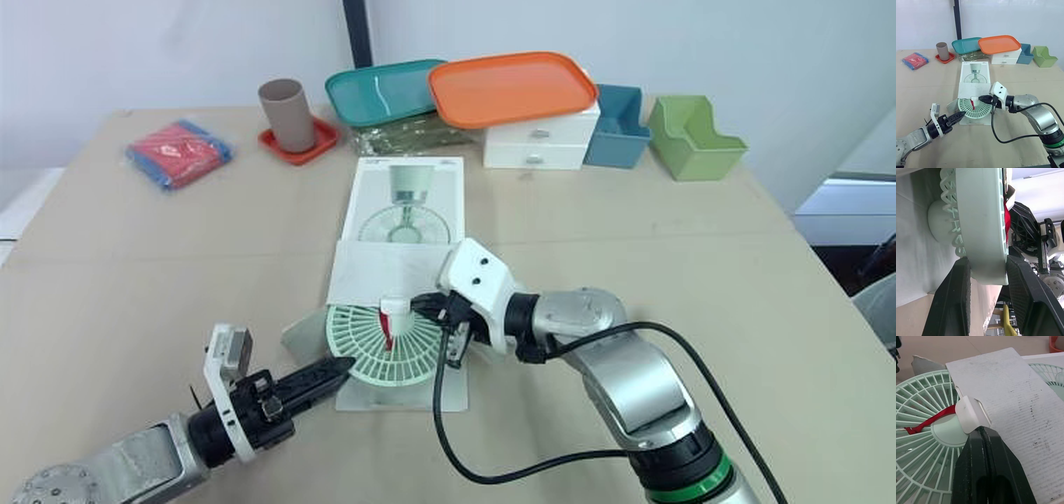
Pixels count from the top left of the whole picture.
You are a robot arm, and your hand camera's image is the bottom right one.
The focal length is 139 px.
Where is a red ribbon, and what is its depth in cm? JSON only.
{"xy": [932, 420], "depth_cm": 11.4}
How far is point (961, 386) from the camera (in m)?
0.126
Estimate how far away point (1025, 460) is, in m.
0.089
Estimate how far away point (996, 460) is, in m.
0.062
